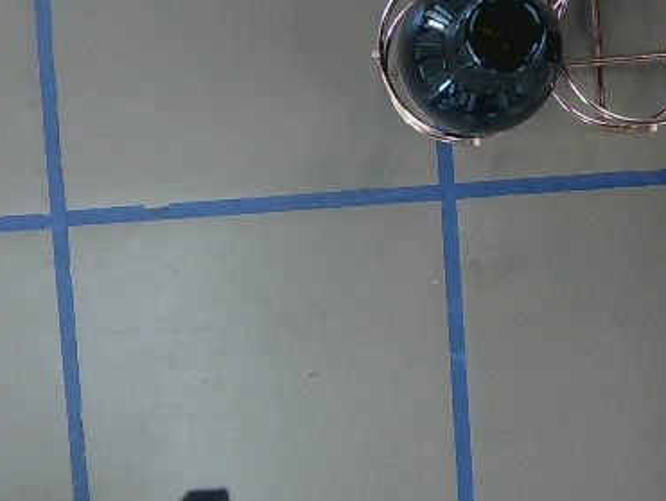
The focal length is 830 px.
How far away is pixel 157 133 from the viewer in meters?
0.531

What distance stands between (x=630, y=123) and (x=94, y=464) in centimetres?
39.8

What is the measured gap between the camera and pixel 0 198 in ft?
1.798

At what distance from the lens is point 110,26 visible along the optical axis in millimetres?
527

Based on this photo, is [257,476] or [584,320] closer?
[584,320]

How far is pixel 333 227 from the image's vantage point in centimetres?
52.5

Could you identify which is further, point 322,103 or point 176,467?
point 176,467

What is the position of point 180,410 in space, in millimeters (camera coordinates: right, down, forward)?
(-96, 101, 550)

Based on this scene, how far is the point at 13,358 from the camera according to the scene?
0.559 m

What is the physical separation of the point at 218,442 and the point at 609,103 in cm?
32.7

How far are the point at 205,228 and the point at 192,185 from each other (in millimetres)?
28

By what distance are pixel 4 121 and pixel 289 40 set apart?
0.187 meters

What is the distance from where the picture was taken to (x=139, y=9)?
524 millimetres

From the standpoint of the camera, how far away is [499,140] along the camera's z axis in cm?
50.6

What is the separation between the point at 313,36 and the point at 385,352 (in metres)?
0.203

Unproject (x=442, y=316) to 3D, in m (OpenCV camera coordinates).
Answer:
(0.069, 0.042, 0.523)

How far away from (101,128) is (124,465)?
0.215m

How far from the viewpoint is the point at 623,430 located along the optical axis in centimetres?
51.6

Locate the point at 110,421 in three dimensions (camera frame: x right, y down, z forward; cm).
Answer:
(-14.0, 10.8, 55.6)

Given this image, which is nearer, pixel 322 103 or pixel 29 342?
pixel 322 103

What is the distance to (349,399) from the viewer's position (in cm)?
53.6
